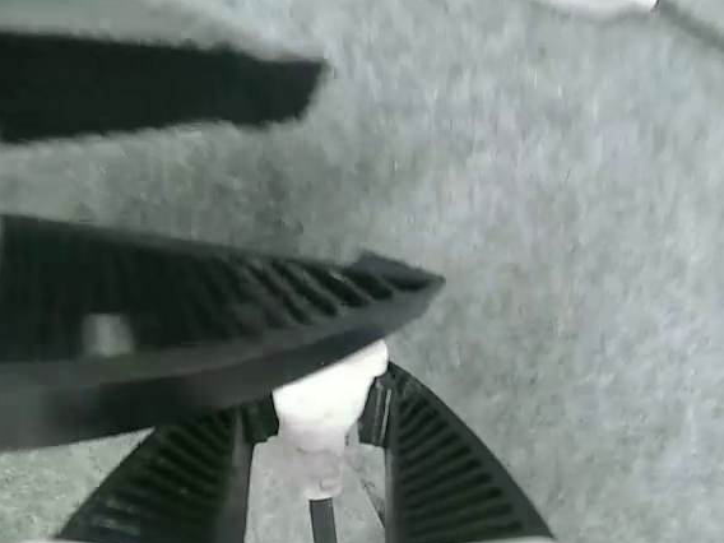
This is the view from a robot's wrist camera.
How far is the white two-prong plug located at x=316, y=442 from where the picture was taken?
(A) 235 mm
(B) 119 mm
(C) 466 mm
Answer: B
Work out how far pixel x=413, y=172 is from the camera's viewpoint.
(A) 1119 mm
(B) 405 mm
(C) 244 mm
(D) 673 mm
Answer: C
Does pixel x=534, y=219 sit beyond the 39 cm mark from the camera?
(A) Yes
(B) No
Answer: B
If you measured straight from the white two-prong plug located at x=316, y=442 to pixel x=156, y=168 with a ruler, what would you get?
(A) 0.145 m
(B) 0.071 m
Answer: A
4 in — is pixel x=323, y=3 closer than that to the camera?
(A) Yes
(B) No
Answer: B
